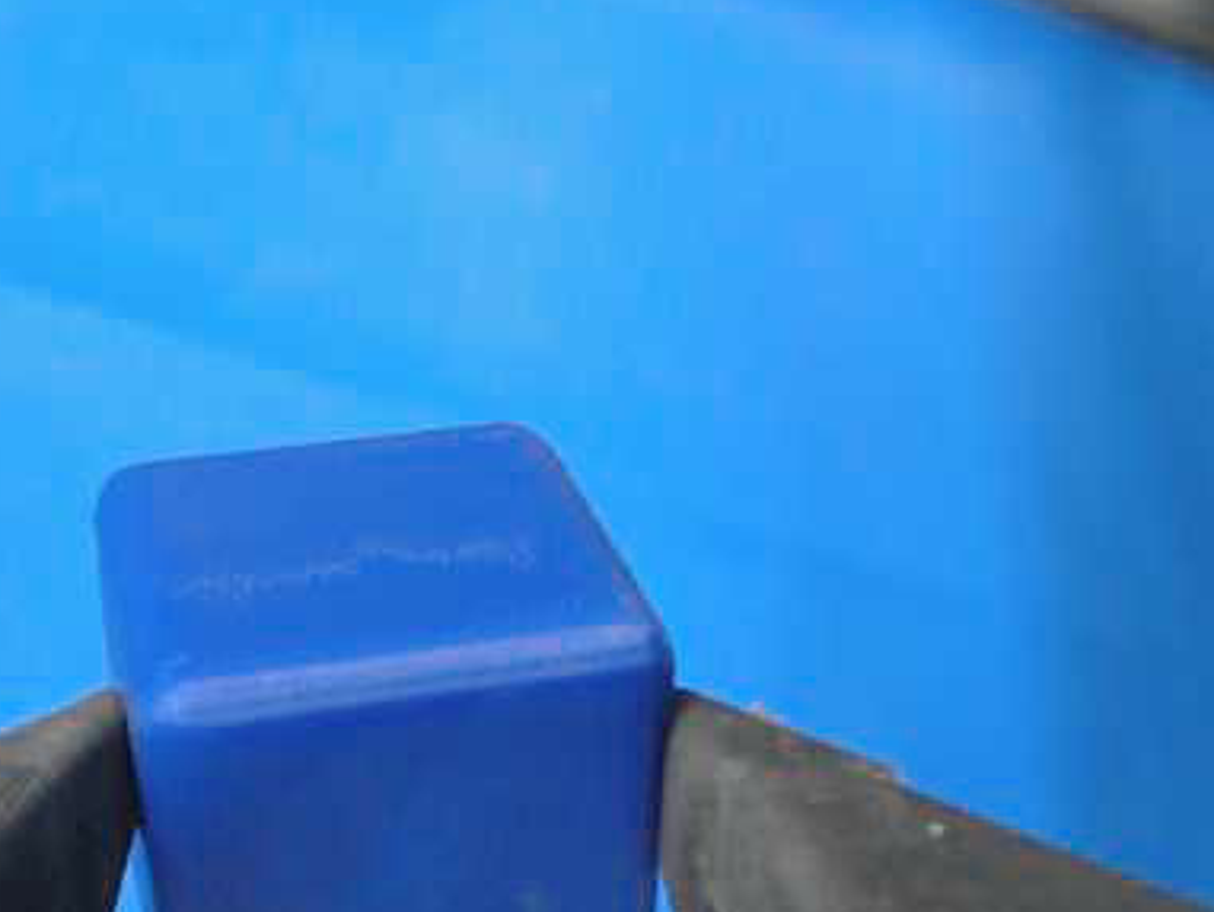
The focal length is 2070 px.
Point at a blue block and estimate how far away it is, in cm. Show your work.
Pixel: (380, 738)
Edge pixels: (139, 781), (666, 705)
Apparent size = √((666 − 139)² + (781 − 705)²) = 532 px
Actual size ≈ 3.6 cm
Depth = focal length × actual size ÷ apparent size = 2070 × 3.6 ÷ 532 = 14.0 cm
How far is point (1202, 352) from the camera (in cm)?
48.0
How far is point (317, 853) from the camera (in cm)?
14.1
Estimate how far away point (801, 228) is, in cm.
45.9
